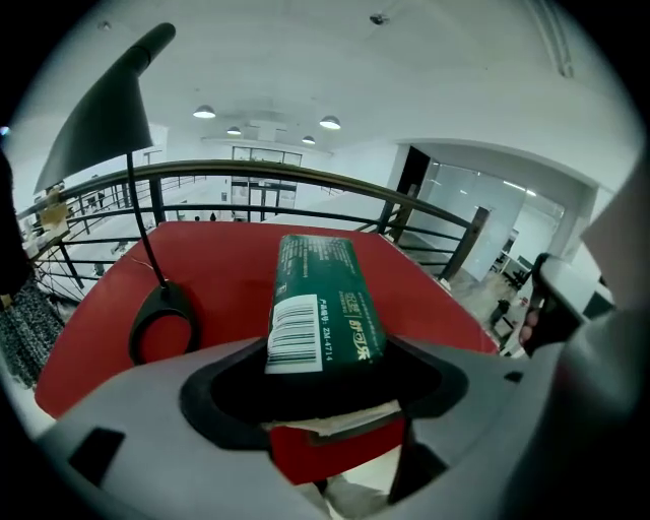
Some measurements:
How far from the camera would you say the red table near (222, 273) is? Roughly 36.1 centimeters
Find the depth of point (204, 242). Roughly 46.2 centimeters
How far is point (363, 236) away from the red table near (222, 273)? Roughly 69.6 centimeters
Depth estimate for point (398, 161), please. Roughly 321.0 centimeters
How far away does point (244, 304) sit from the point where this was shot? Roughly 30.1 centimeters
quick q: point (430, 218) farther from cam than point (363, 236)? Answer yes or no. Yes
